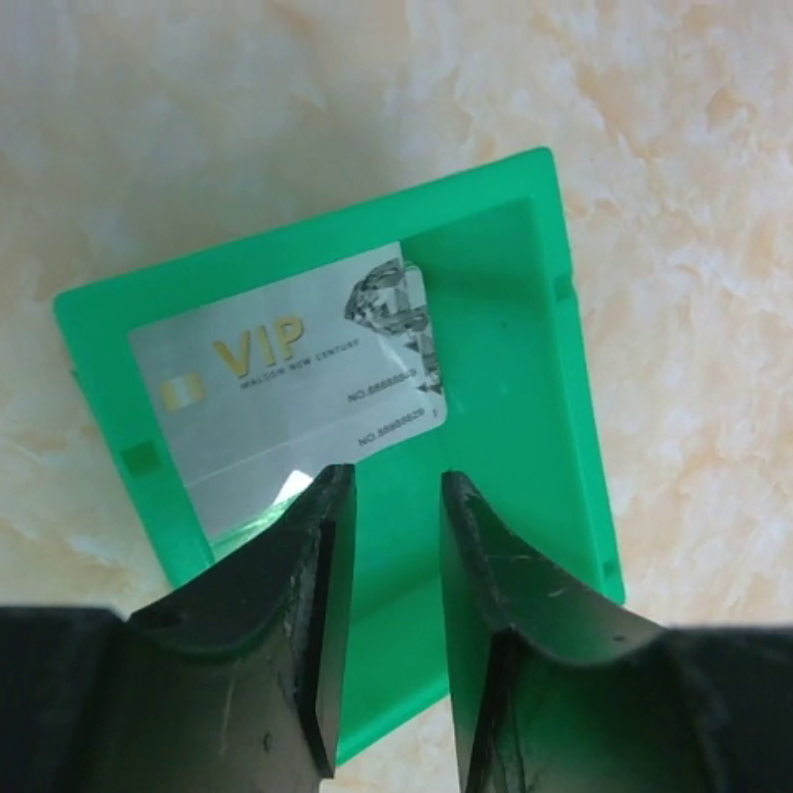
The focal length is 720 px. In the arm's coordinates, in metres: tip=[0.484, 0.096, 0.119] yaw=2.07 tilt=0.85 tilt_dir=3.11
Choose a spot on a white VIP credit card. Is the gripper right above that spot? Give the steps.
White VIP credit card: pixel (289, 370)
Where the gripper would land: (268, 425)
Gap right in the image ≈ 0.006 m
Gap up in the image ≈ 0.016 m
Image right, in the arm's axes = (cos(yaw), sin(yaw)) = (cos(2.07), sin(2.07)) = (-0.479, 0.878)
Image up, in the arm's axes = (-sin(yaw), cos(yaw)) = (-0.878, -0.479)
Move = gap right × image right + gap up × image up = 0.006 × (-0.479, 0.878) + 0.016 × (-0.878, -0.479) = (-0.017, -0.002) m
Target = tip + move = (0.484, 0.096) + (-0.017, -0.002) = (0.467, 0.094) m
Length of the move = √((-0.017)² + (-0.002)²) = 0.017 m
Lined up (within 0.02 m)? 0.017 < 0.02, so yes
